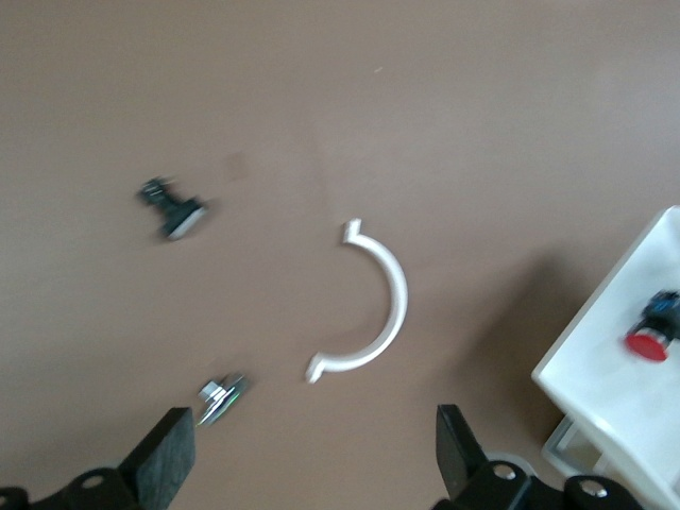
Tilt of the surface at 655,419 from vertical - 73°
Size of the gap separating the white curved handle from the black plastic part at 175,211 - 0.160 m
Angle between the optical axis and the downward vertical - 15°
